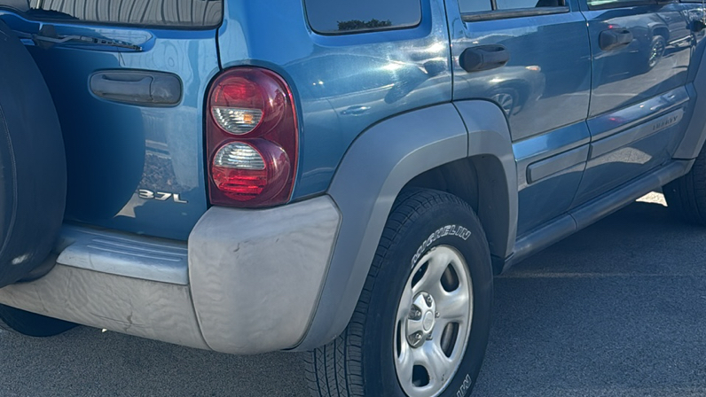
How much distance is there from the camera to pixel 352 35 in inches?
116

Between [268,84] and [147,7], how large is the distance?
42 centimetres

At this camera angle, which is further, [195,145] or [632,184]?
[632,184]

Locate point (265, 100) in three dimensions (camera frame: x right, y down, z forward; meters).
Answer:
(-0.22, -0.25, 2.68)

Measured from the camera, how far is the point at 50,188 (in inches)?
109

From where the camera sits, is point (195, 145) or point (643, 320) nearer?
point (195, 145)

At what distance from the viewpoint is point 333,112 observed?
9.32 feet

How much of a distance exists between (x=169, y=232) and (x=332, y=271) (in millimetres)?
442

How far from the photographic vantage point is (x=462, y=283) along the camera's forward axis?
343 centimetres

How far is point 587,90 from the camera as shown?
405cm

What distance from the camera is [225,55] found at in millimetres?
2680

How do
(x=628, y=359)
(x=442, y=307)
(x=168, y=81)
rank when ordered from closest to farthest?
(x=168, y=81), (x=442, y=307), (x=628, y=359)

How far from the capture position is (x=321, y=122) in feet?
9.18

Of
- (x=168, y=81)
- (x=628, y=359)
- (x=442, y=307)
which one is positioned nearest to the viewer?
(x=168, y=81)

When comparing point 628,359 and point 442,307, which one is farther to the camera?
point 628,359

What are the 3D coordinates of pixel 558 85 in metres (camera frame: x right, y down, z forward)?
(0.73, -0.40, 3.84)

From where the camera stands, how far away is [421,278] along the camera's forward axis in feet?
10.7

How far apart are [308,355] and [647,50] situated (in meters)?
2.19

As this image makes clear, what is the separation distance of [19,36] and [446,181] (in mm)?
1430

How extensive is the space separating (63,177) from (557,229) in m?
2.00

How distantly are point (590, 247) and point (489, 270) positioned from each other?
6.26 ft

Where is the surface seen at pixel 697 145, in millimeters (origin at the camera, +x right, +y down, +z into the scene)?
(1582, -247, 5045)

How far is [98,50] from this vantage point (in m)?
2.84
